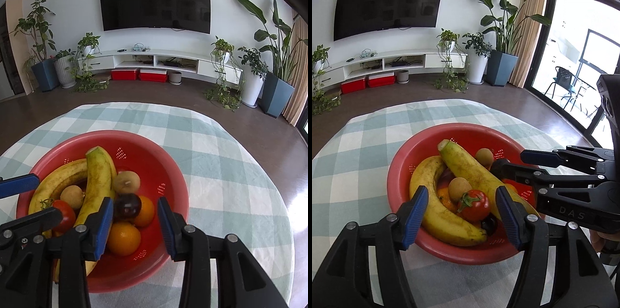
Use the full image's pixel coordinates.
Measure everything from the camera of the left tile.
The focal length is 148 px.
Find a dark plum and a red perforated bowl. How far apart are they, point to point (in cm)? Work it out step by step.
Dark plum: pixel (127, 206), depth ≈ 13.3 cm
Red perforated bowl: pixel (165, 162), depth ≈ 15.9 cm
Offset across the image ≈ 5.6 cm
Depth offset = 15.9 - 13.3 = 2.6 cm
Total distance = sqrt(offset across the image^2 + depth offset^2) = sqrt(5.6^2 + 2.6^2) = 6.2 cm
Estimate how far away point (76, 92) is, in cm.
164.1
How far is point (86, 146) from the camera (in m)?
0.20
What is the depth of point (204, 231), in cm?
15.4
